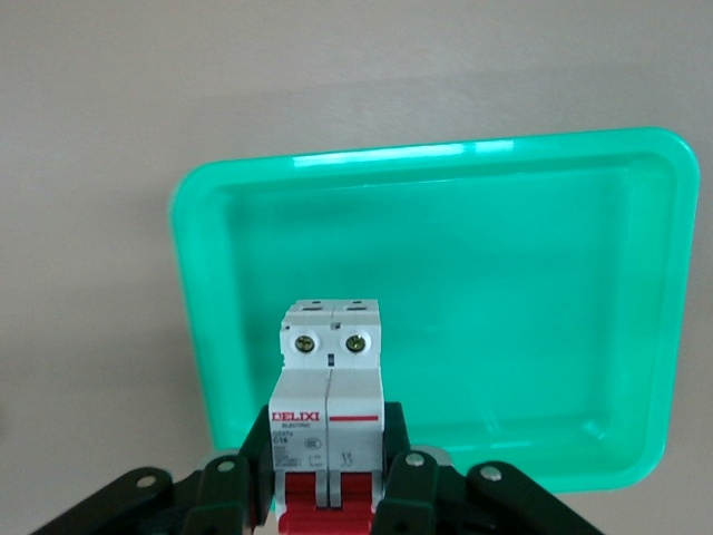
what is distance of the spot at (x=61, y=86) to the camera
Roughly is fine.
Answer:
279 mm
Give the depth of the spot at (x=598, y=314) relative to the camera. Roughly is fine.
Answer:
319 mm
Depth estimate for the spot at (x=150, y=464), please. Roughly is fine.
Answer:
357 mm
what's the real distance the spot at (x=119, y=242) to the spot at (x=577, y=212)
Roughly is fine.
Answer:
324 mm
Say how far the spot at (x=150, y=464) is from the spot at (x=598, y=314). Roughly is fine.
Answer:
377 mm
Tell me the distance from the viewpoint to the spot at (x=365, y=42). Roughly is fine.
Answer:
273 mm
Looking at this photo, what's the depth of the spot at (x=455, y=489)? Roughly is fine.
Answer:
111 mm
